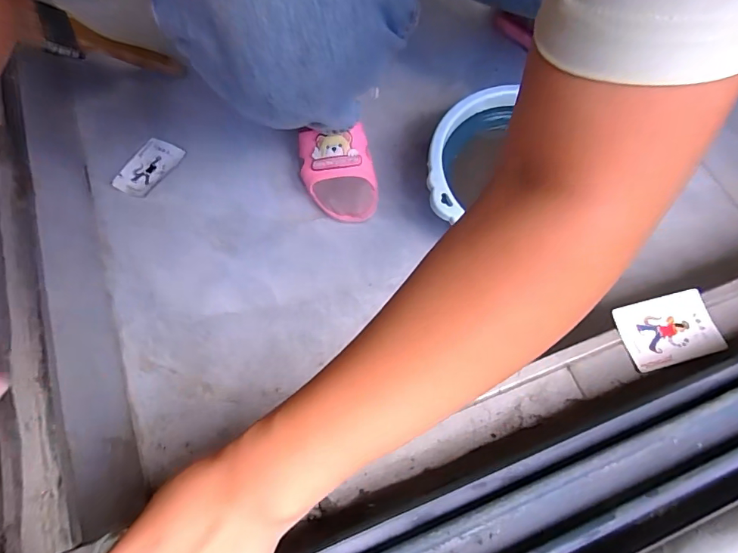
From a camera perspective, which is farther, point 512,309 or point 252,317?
point 252,317

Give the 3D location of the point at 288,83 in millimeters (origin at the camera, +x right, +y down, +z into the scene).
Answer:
(-47, -113, 266)

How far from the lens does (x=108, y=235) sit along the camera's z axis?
54.8cm

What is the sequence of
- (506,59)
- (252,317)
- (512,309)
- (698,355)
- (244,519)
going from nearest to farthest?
(512,309) → (244,519) → (698,355) → (252,317) → (506,59)

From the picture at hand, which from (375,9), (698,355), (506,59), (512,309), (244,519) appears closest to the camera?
(512,309)

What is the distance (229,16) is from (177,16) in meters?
0.045

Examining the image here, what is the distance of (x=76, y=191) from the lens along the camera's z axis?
1.811ft

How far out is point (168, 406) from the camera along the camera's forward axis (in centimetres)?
47.9

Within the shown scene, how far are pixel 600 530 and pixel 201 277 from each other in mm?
449

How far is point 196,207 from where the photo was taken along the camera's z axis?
22.57 inches

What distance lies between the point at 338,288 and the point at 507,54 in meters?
0.449

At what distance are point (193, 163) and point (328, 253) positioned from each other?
222mm

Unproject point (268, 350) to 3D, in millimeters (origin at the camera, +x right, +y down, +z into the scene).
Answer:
(-111, 82, 505)

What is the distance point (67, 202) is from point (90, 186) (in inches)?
2.49

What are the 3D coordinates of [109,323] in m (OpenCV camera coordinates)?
(-0.280, 0.051, 0.494)

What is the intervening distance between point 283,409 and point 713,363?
341 mm

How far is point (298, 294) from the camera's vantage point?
52.9 cm

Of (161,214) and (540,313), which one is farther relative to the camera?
(161,214)

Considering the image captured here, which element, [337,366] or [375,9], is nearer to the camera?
[337,366]

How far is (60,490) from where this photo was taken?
32.8 centimetres

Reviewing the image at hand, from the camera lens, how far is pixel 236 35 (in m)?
0.240

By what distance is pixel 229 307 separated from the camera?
0.520 meters

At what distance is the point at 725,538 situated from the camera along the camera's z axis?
0.341 metres
